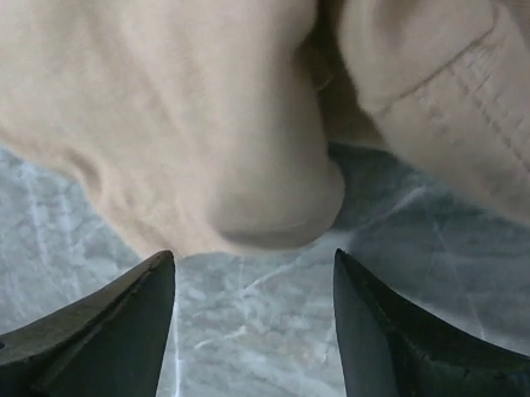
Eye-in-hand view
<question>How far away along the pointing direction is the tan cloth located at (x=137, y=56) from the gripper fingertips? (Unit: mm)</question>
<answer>Roughly 21mm</answer>
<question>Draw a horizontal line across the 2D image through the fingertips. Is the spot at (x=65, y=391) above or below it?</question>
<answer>Below</answer>
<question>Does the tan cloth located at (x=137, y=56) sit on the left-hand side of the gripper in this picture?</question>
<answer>Yes</answer>
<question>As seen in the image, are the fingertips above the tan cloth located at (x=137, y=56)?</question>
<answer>No</answer>
